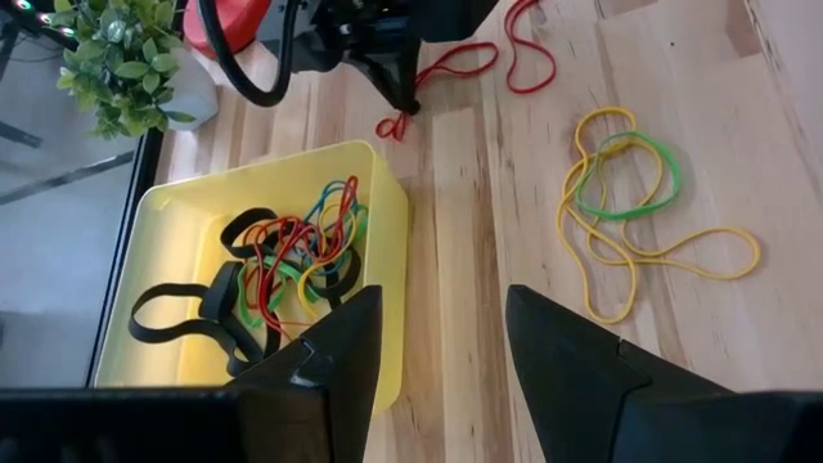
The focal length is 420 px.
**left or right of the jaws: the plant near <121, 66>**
left

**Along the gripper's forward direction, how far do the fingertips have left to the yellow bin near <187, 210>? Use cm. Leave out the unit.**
29.7

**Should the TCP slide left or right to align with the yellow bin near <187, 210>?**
left

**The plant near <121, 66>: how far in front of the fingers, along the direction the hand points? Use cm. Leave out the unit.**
30.9

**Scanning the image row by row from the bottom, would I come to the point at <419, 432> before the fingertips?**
yes

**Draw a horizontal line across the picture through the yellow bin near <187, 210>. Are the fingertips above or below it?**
below

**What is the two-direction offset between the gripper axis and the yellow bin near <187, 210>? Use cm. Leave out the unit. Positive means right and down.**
-23.7, 6.2

